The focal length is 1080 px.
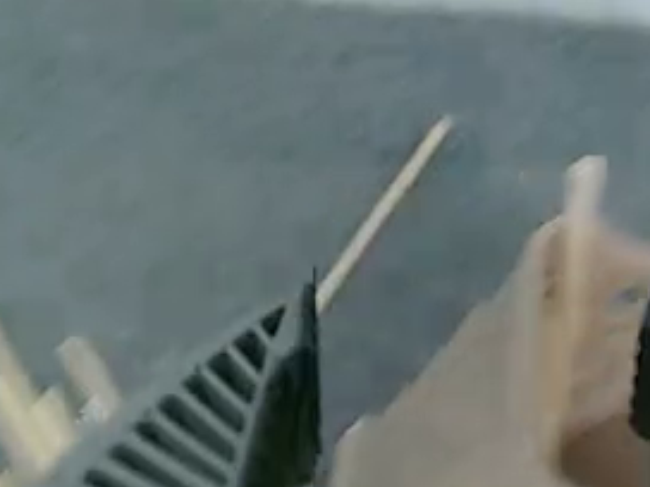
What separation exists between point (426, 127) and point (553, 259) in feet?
0.686

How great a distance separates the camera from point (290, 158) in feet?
1.442

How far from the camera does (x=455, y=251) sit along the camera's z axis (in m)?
0.442

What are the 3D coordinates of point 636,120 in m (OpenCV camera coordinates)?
(0.151, -0.059, 0.509)

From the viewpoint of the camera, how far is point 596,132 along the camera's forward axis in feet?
1.632

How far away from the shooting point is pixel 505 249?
17.71 inches

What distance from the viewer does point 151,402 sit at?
4.21 inches

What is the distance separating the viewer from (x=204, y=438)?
10.4 centimetres

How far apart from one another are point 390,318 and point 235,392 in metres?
0.310

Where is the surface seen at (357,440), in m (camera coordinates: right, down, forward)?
(0.012, 0.069, 0.389)

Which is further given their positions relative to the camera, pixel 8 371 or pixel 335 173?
pixel 335 173

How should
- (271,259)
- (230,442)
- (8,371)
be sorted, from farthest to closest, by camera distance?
(271,259)
(8,371)
(230,442)

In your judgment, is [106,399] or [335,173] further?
[335,173]

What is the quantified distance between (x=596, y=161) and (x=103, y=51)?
0.223m

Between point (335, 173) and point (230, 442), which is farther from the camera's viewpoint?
point (335, 173)

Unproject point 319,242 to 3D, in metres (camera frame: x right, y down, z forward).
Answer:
(-0.002, -0.001, 0.425)

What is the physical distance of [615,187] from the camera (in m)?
0.485

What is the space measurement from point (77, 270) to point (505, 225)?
17.7cm

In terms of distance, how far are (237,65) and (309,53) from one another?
0.034 meters

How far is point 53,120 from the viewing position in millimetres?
416

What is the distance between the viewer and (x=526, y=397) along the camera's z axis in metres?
0.240

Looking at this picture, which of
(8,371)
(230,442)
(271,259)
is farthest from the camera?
(271,259)
